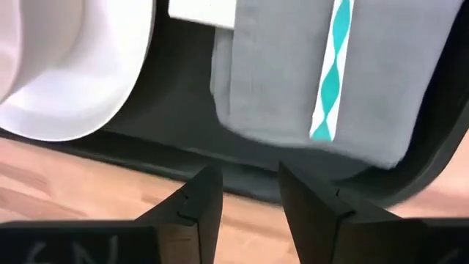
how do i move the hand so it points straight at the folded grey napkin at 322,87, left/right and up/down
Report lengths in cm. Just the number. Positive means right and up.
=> 4.5, 2.9
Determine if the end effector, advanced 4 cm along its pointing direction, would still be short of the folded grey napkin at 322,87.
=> yes
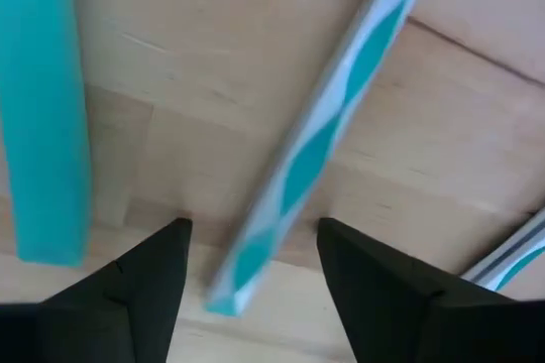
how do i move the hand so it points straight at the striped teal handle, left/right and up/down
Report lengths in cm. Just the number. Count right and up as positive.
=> 1.6, 2.6
